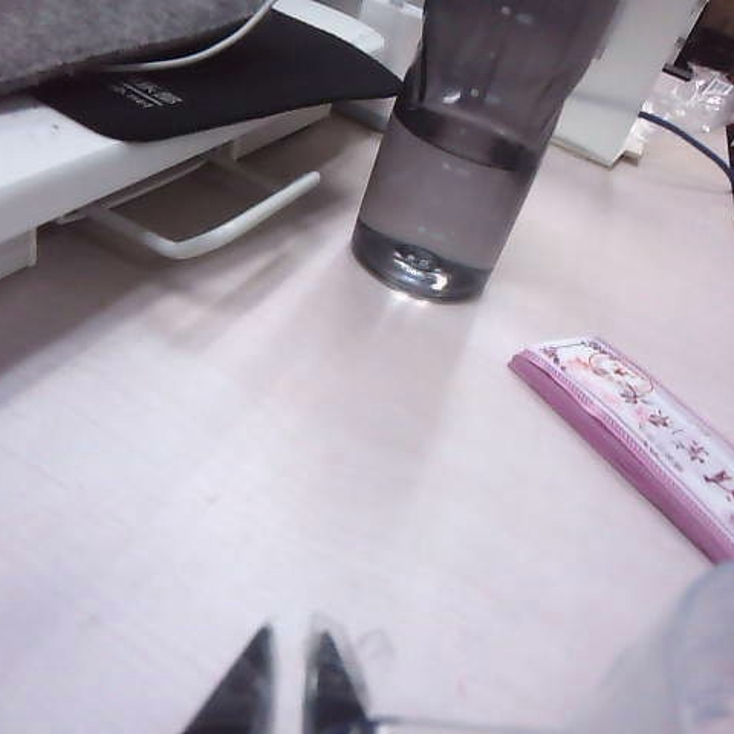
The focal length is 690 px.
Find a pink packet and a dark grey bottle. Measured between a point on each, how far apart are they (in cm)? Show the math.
Pink packet: pixel (665, 453), depth ≈ 26.4 cm
Dark grey bottle: pixel (467, 155), depth ≈ 28.6 cm
Difference across the image ≈ 14.0 cm
Depth difference = 28.6 - 26.4 = 2.2 cm
Total distance = √(difference across the image² + depth difference²) = √(14.0² + 2.2²) = 14.2 cm
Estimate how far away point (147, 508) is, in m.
0.191
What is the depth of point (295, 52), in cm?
32.4
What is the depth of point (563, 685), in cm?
18.4
